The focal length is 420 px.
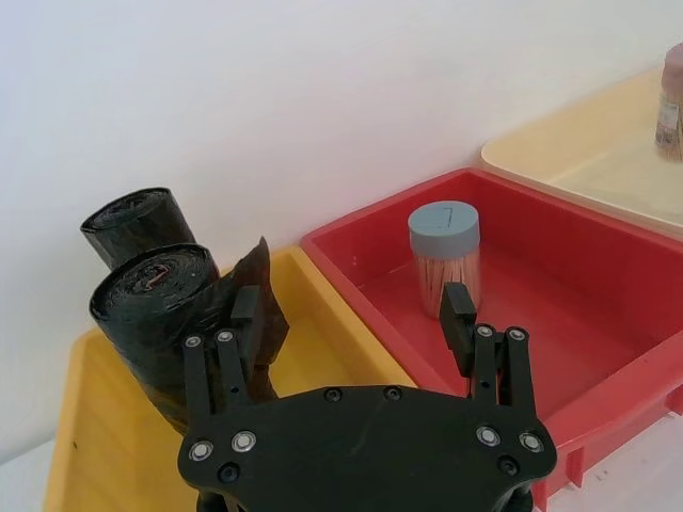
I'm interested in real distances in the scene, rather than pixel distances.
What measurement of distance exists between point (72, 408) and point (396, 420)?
0.224 metres

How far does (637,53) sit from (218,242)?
0.509 m

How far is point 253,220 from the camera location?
339mm

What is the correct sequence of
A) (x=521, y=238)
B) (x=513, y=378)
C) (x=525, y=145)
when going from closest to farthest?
(x=513, y=378) → (x=521, y=238) → (x=525, y=145)

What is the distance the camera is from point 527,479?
9.7 cm

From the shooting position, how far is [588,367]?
0.272 m

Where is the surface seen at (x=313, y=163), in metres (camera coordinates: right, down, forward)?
(-0.022, -0.077, 0.343)

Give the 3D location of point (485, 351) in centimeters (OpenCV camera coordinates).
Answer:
(5.0, 3.2, 14.4)

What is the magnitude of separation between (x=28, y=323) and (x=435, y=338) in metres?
0.295

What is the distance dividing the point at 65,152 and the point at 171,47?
95 mm

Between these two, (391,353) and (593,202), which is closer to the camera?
(391,353)

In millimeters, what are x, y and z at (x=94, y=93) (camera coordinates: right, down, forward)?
(-153, -102, 259)

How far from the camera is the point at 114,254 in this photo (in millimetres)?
214

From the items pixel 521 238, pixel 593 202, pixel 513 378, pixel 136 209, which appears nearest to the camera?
pixel 513 378

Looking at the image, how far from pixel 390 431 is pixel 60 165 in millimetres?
269

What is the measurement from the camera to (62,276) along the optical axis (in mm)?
292

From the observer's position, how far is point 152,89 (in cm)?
27.2

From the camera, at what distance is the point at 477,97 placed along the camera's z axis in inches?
15.49

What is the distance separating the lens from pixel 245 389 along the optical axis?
0.132 m

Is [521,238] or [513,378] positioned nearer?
[513,378]

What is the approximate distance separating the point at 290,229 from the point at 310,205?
2.6 cm

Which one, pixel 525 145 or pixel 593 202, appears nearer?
pixel 593 202

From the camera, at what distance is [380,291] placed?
0.381 m
